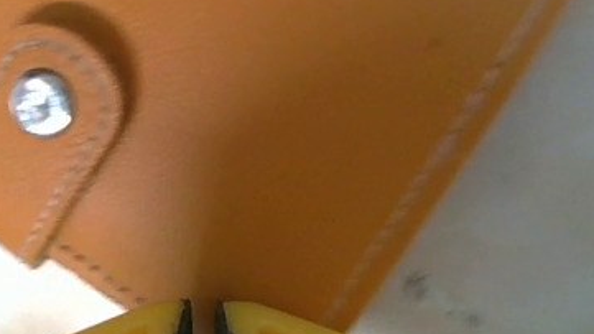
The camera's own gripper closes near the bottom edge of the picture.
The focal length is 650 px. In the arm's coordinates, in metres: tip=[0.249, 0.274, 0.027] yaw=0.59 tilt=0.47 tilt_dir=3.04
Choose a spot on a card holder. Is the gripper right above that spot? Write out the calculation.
Card holder: at (218, 15)
Going straight down, the gripper lands at: (207, 329)
Error right in the image ~ 0.003 m
Error up in the image ~ 0.045 m
Image right, in the arm's axes = (cos(yaw), sin(yaw)) = (cos(0.59), sin(0.59)) = (0.831, 0.556)
Image up, in the arm's axes = (-sin(yaw), cos(yaw)) = (-0.556, 0.831)
Move = error right * image right + error up * image up = 0.003 * (0.831, 0.556) + 0.045 * (-0.556, 0.831) = (-0.023, 0.039) m
Target = tip + move = (0.249, 0.274) + (-0.023, 0.039) = (0.226, 0.313) m
Length of the move = sqrt((-0.023)**2 + 0.039**2) = 0.045 m
Lined up (within 0.02 m)? 0.045 >= 0.02, so no
